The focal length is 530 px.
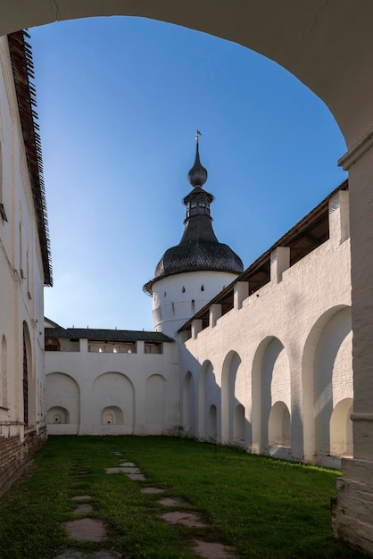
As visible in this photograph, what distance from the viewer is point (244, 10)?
3.57 metres

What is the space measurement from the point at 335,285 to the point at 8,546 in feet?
28.3

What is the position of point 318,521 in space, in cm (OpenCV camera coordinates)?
(132, 243, 536)

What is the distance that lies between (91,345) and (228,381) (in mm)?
11624

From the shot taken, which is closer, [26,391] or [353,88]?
[353,88]

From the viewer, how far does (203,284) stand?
29812 millimetres

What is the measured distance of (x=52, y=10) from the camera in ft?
10.7

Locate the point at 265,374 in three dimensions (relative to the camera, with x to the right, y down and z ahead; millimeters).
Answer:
(2321, 2793, 15664)

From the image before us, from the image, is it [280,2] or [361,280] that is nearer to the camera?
[280,2]

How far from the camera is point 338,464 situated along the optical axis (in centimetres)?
1106

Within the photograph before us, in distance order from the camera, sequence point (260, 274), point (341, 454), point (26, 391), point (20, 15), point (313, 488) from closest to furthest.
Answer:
point (20, 15) < point (313, 488) < point (341, 454) < point (26, 391) < point (260, 274)

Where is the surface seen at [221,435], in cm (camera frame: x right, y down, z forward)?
(129, 568, 1944)

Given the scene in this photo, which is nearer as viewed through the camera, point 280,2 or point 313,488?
point 280,2

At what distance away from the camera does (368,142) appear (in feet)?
13.3

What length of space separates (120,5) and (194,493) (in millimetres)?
5943

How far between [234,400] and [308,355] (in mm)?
6747

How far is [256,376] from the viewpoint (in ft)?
52.7

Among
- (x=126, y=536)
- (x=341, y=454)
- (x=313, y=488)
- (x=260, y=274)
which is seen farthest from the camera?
(x=260, y=274)

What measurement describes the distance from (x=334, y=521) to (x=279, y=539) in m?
0.57

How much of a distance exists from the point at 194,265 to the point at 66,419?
10.6m

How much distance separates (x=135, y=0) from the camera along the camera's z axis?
3.40 m

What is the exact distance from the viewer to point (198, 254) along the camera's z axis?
98.9ft

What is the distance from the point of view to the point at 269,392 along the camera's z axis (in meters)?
15.2
